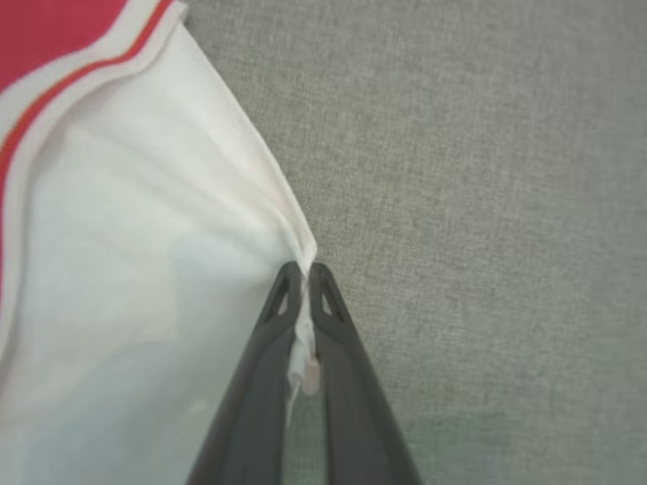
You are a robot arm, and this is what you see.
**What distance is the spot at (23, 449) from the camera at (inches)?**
3.4

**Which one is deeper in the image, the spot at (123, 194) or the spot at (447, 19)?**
spot at (447, 19)

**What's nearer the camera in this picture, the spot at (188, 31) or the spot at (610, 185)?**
spot at (188, 31)

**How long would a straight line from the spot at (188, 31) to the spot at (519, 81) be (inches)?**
4.8

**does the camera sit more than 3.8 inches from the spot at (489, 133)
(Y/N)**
Y.

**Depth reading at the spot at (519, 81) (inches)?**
5.2

